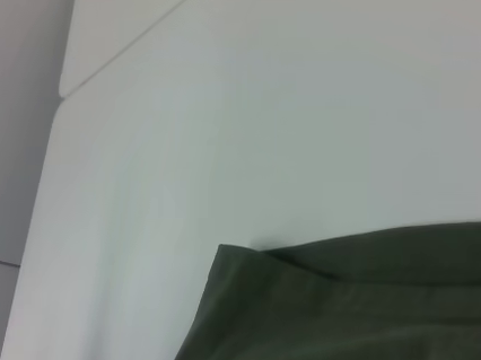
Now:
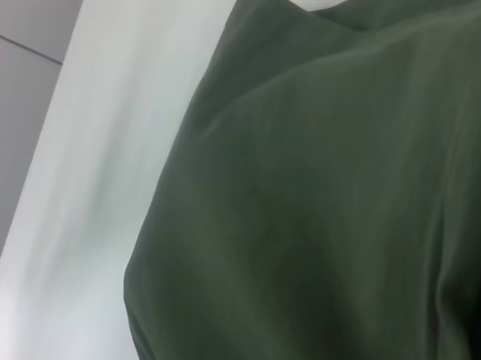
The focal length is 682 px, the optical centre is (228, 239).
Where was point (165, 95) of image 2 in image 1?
[135, 328]
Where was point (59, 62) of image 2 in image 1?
[15, 265]
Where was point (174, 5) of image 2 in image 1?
[132, 229]
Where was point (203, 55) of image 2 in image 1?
[172, 290]
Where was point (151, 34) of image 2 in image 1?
[111, 257]
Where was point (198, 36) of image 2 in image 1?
[162, 267]
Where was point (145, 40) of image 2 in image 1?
[105, 262]
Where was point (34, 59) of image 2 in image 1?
out of view
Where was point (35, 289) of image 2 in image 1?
out of view
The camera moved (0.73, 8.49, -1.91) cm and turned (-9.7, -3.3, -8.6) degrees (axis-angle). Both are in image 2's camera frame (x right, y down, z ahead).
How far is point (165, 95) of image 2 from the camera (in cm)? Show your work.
Same point in image 1: (135, 328)
Lens distortion: small
With the camera's turn undone = (135, 328) rotated by (9.7, 3.3, 8.6) degrees = (172, 200)
Parallax in y = 200 - 95 = 105 px
Pixels from centre = 200 - 239 = -39 px
Depth = (focal length * move down - pixels from centre * move ahead) / parallax = (682 * 8.49 - (-39) * (-1.91)) / 105 = (5790.18 - 74.49) / 105 = 5715.69 / 105 = 54.4 cm
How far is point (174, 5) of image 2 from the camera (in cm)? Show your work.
Same point in image 1: (132, 229)
Lens distortion: small
With the camera's turn undone = (132, 229) rotated by (9.7, 3.3, 8.6) degrees = (182, 101)
Parallax in y = 101 - 5 = 96 px
Pixels from centre = 101 - 239 = -138 px
Depth = (focal length * move down - pixels from centre * move ahead) / parallax = (682 * 8.49 - (-138) * (-1.91)) / 96 = (5790.18 - 263.58) / 96 = 5526.6 / 96 = 57.6 cm
